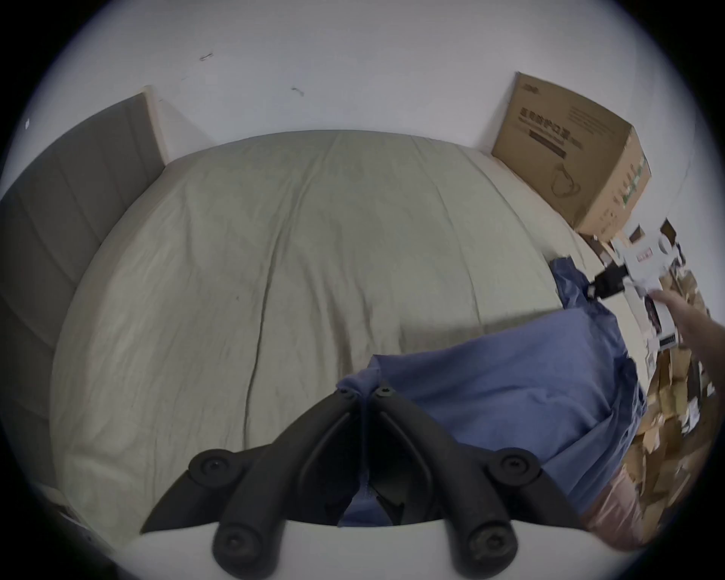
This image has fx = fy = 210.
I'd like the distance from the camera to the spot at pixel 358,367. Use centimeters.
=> The depth is 19.7 cm.
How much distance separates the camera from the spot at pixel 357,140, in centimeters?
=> I'd say 58.7 cm.
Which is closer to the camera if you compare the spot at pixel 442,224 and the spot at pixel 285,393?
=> Looks like the spot at pixel 285,393.
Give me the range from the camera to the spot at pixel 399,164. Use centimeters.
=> Around 48.7 cm.
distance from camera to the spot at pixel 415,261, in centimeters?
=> The depth is 28.5 cm.
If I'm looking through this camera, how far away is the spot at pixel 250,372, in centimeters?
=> Maybe 18.1 cm.
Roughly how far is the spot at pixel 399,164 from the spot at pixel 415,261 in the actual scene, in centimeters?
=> They're about 35.1 cm apart.
